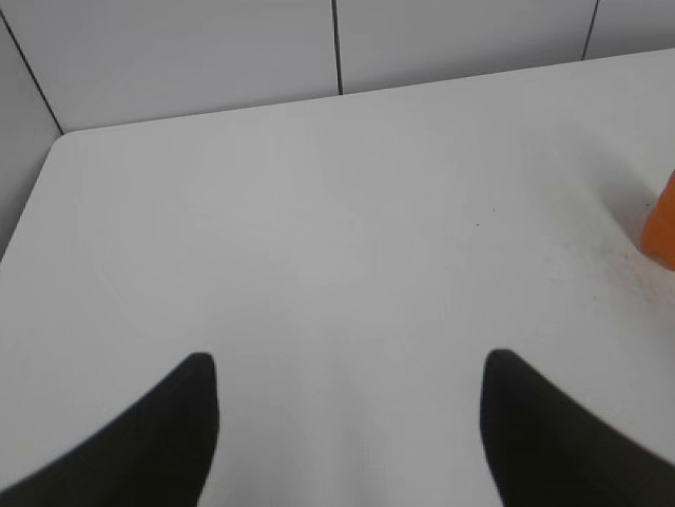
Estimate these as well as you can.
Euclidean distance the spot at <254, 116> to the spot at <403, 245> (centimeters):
31.6
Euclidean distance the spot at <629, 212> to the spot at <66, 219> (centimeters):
57.8
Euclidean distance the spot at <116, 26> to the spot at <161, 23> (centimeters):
5.3
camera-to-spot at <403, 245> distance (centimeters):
49.7
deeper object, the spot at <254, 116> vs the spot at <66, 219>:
spot at <254, 116>
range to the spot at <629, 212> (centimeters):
50.4
